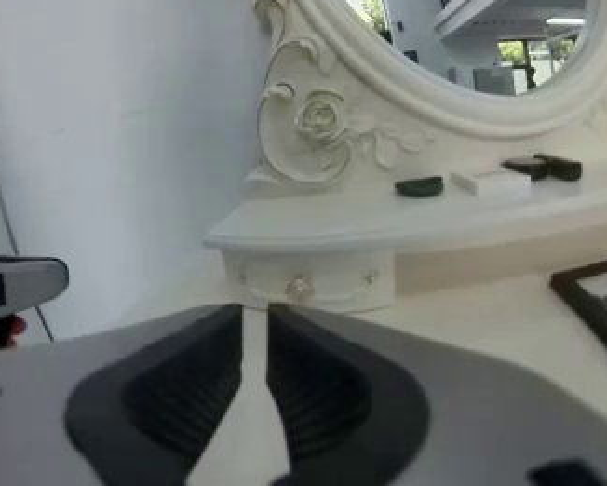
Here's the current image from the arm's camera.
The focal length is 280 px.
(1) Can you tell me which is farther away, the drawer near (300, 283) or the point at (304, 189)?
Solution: The point at (304, 189), I'd say.
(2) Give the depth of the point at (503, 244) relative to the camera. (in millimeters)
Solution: Looks like 349 mm.
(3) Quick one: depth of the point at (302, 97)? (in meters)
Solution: About 0.311 m from the camera.
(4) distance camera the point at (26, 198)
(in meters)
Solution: Roughly 0.511 m.
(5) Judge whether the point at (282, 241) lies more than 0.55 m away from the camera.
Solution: No
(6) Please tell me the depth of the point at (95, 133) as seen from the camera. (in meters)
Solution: Around 0.413 m.
